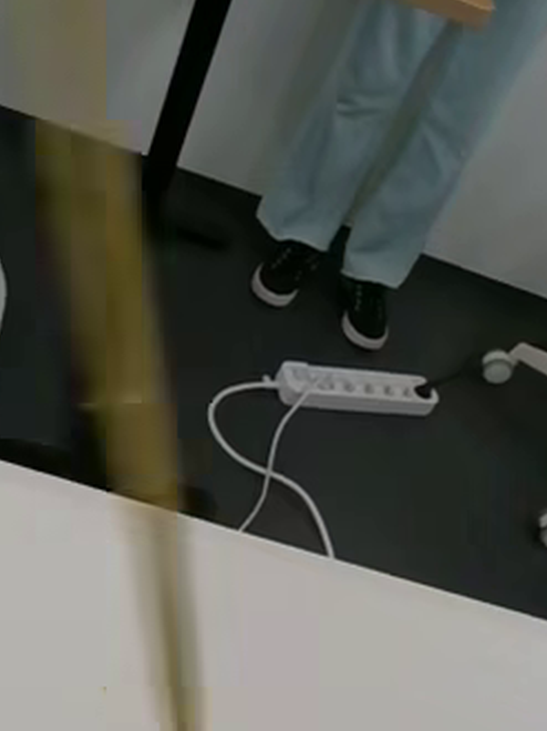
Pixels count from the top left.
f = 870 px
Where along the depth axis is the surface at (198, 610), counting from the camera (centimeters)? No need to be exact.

Its depth is about 31 cm.

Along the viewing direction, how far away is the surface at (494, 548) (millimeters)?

1485 mm.

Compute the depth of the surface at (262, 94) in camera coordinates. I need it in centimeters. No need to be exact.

The surface at (262, 94) sits about 178 cm away.

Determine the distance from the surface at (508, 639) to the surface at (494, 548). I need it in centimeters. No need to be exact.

117 cm or so.

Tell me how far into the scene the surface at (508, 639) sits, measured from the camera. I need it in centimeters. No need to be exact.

The camera is 36 cm from the surface at (508, 639).

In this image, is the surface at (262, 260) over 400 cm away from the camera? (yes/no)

No.

